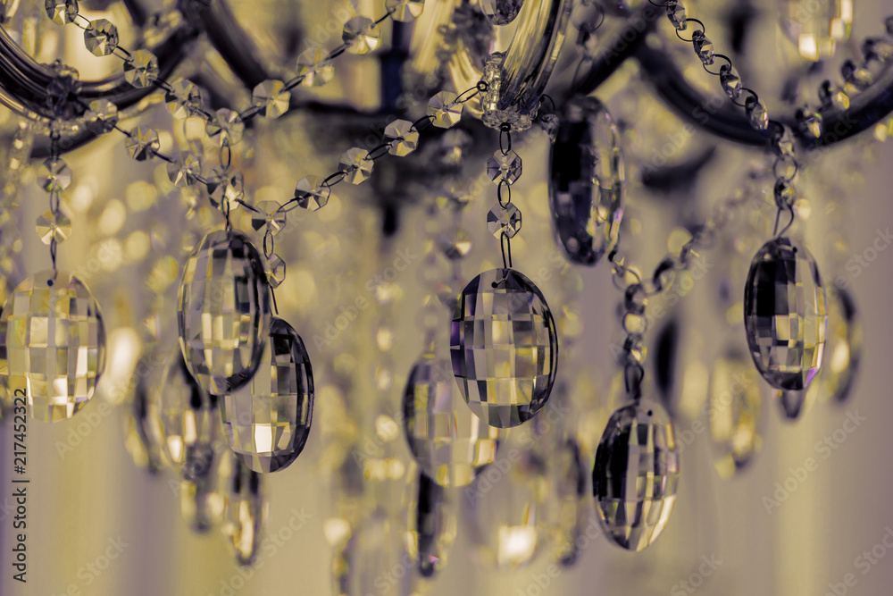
Input: From end to end, how long is the oval faceted crystal at (587, 181) (cm)?
Output: 5.1 centimeters
